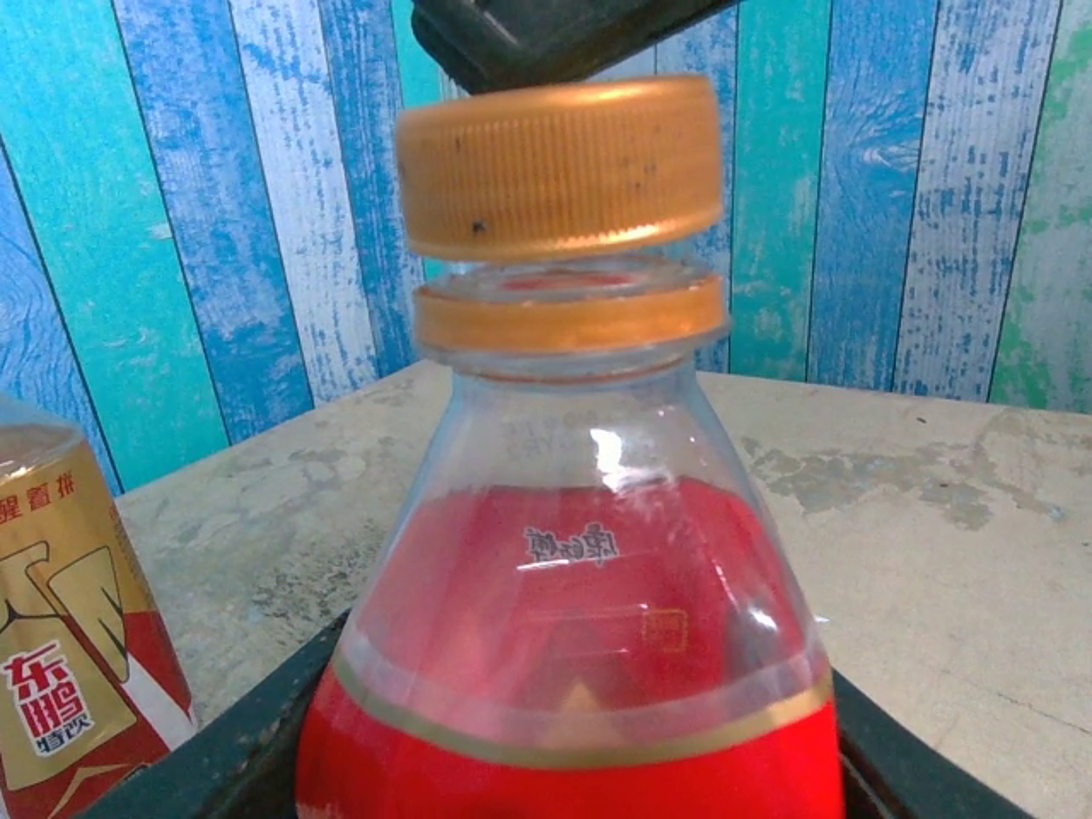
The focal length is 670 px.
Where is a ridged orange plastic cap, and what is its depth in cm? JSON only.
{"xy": [555, 171], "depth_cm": 5.9}
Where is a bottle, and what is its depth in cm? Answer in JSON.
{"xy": [577, 638], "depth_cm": 6.4}
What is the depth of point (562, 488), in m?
0.07
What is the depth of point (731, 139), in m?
0.65
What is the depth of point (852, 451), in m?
0.49
